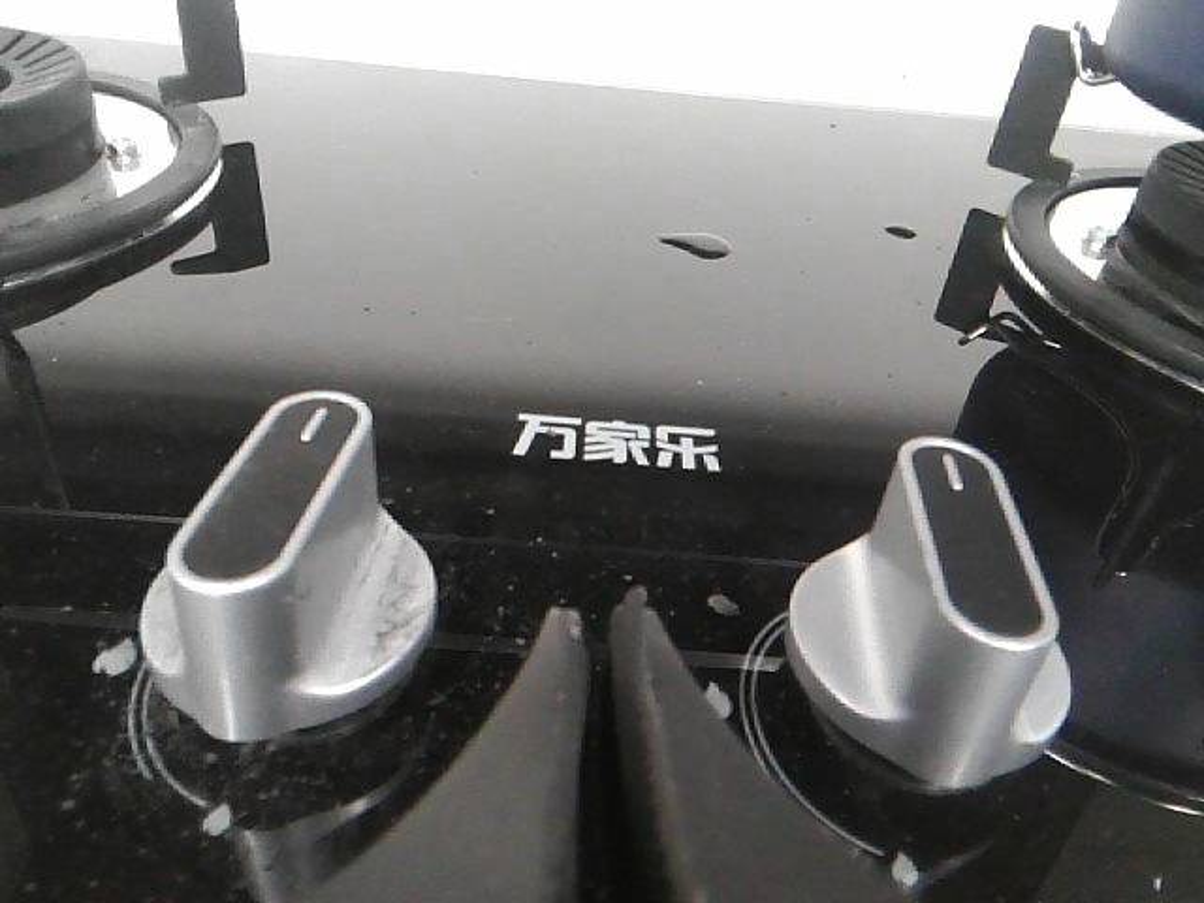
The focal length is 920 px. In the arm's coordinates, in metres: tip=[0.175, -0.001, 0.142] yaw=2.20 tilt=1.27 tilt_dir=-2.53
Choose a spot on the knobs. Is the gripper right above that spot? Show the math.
Knobs: pixel (292, 565)
Where the gripper would land: (577, 828)
Offset right in the image ~ -0.041 m
Offset up in the image ~ 0.013 m
Image right, in the arm's axes = (cos(yaw), sin(yaw)) = (cos(2.20), sin(2.20)) = (-0.589, 0.808)
Image up, in the arm's axes = (-sin(yaw), cos(yaw)) = (-0.808, -0.589)
Move = offset right * image right + offset up * image up = -0.041 * (-0.589, 0.808) + 0.013 * (-0.808, -0.589) = (0.014, -0.041) m
Goal = tip + move = (0.175, -0.001) + (0.014, -0.041) = (0.189, -0.042) m
Distance to move = sqrt(0.014**2 + (-0.041)**2) = 0.043 m
Lined up (within 0.02 m)? 0.043 >= 0.02, so no
